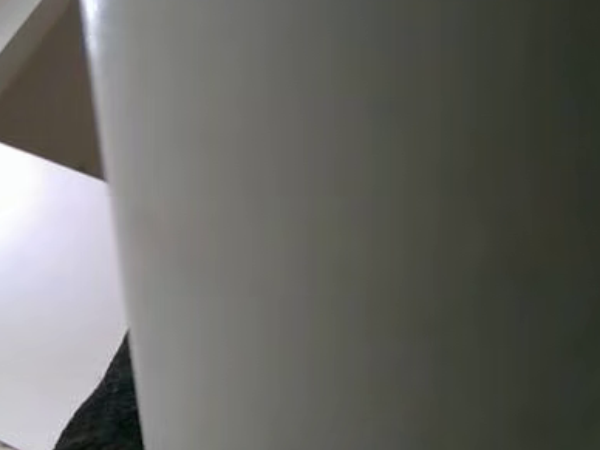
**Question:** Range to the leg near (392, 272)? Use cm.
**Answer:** about 4.9 centimeters

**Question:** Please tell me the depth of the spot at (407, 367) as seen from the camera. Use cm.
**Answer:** about 5.2 centimeters

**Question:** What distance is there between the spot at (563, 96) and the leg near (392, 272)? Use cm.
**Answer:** about 1.7 centimeters

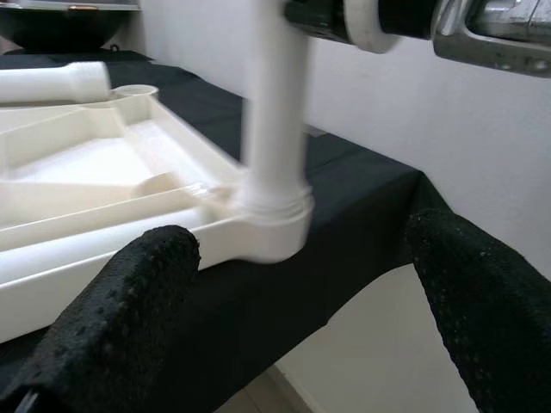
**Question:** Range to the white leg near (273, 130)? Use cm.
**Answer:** about 21.4 centimeters

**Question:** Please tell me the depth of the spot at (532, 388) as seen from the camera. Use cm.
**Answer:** about 5.8 centimeters

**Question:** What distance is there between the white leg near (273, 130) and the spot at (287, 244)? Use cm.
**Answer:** about 8.1 centimeters

